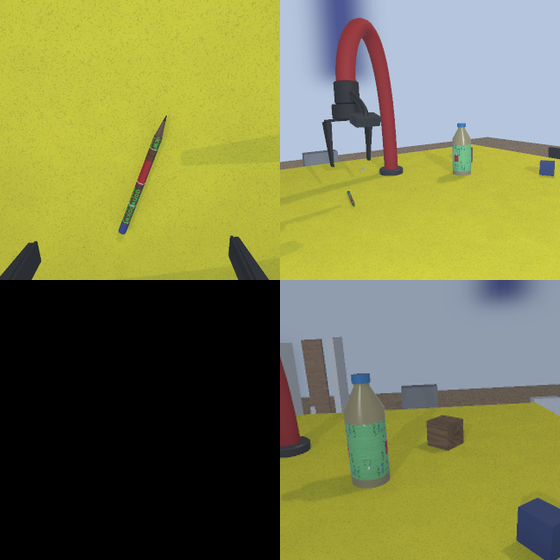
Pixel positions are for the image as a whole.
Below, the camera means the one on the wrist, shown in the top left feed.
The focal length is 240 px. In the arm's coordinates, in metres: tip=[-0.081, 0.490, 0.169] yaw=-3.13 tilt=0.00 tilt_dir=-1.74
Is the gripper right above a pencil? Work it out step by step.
Pencil: at (142, 178)
Going straight down, the gripper lands at: (140, 167)
Offset right in the image ≈ 0.002 m
Offset up in the image ≈ -0.008 m
Image right, in the arm's axes = (cos(yaw), sin(yaw)) = (cos(-3.13), sin(-3.13)) = (-1.000, -0.012)
Image up, in the arm's axes = (-sin(yaw), cos(yaw)) = (0.012, -1.000)
Move = offset right * image right + offset up * image up = 0.002 * (-1.000, -0.012) + (-0.008) * (0.012, -1.000) = (-0.002, 0.008) m
Goal = tip + move = (-0.081, 0.490) + (-0.002, 0.008) = (-0.083, 0.498) m
Distance to move = sqrt((-0.002)^2 + 0.008^2) = 0.008 m
Lined up (within 0.02 m)? 0.008 < 0.02, so yes
